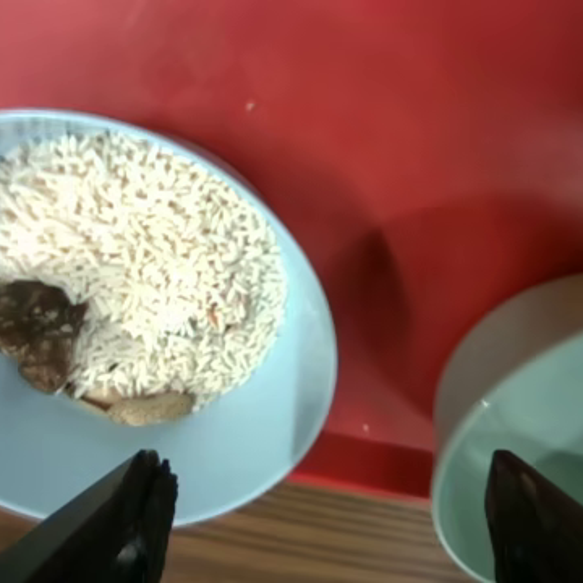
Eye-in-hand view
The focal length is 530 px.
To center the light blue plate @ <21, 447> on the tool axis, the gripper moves 9.0 centimeters left and 3.7 centimeters down.
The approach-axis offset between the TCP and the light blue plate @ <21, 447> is 4.8 centimeters.
